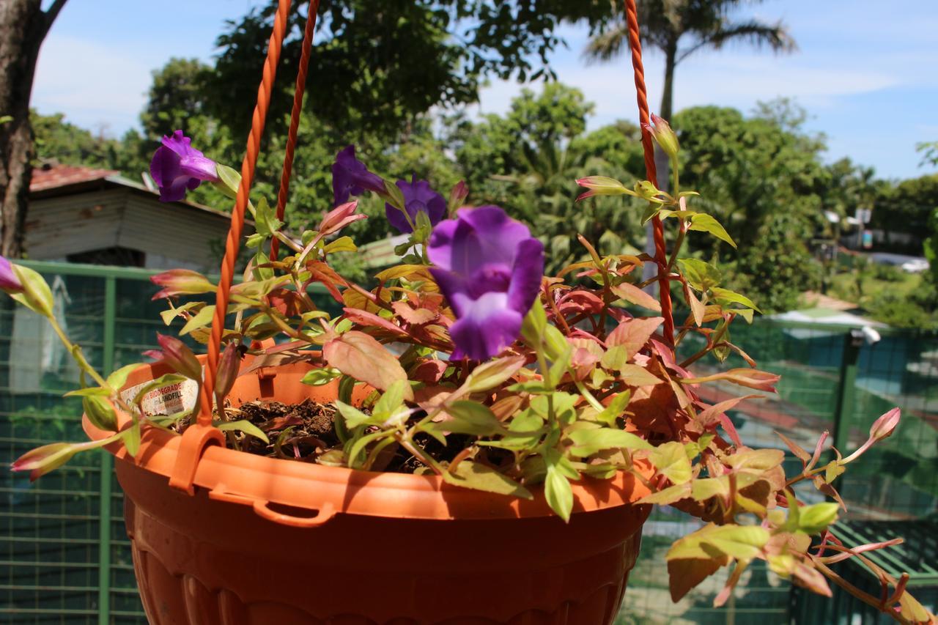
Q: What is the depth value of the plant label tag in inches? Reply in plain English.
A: Around 21 in.
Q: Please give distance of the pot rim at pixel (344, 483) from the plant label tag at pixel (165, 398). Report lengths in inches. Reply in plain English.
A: The distance is about 7 in.
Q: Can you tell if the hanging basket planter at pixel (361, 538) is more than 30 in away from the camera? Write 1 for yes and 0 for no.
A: 0
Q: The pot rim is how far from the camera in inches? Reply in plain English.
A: It's 15 in away.
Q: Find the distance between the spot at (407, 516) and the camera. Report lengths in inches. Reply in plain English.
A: It's roughly 15 in from the lens.
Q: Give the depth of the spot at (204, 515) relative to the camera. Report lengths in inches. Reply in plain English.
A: Maybe 16 in.
